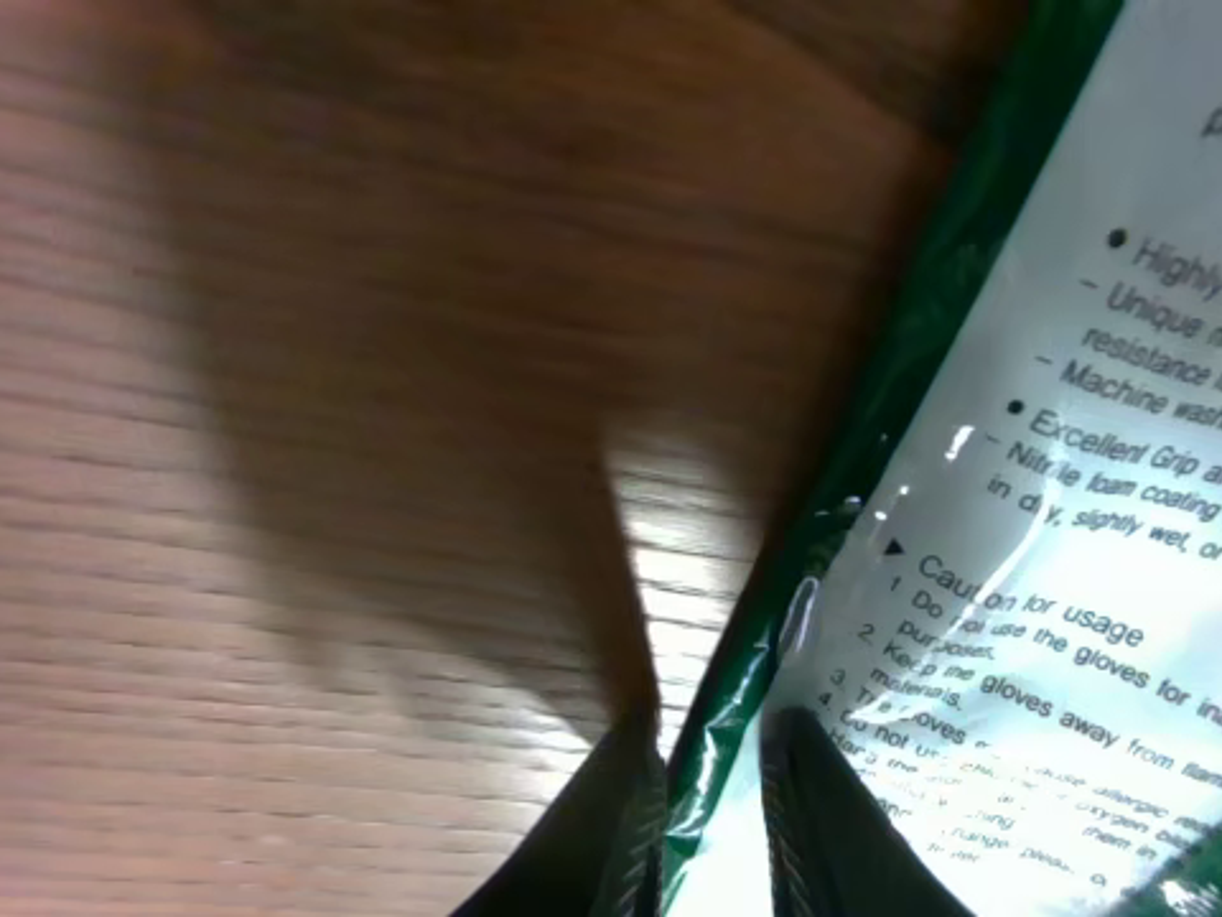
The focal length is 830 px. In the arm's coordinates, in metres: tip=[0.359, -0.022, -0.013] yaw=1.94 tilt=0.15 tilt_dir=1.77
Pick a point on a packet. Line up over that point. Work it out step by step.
Packet: at (1164, 482)
Where the gripper would land: (696, 752)
Error right in the image ≈ 0.044 m
Error up in the image ≈ 0.036 m
Image right, in the arm's axes = (cos(yaw), sin(yaw)) = (cos(1.94), sin(1.94)) = (-0.361, 0.933)
Image up, in the arm's axes = (-sin(yaw), cos(yaw)) = (-0.933, -0.361)
Move = error right · image right + error up · image up = 0.044 · (-0.361, 0.933) + 0.036 · (-0.933, -0.361) = (-0.049, 0.028) m
Target = tip + move = (0.359, -0.022) + (-0.049, 0.028) = (0.310, 0.006) m
Length of the move = √((-0.049)² + 0.028²) = 0.056 m
Already lined up (within 0.02 m)? 0.056 ≥ 0.02, so no
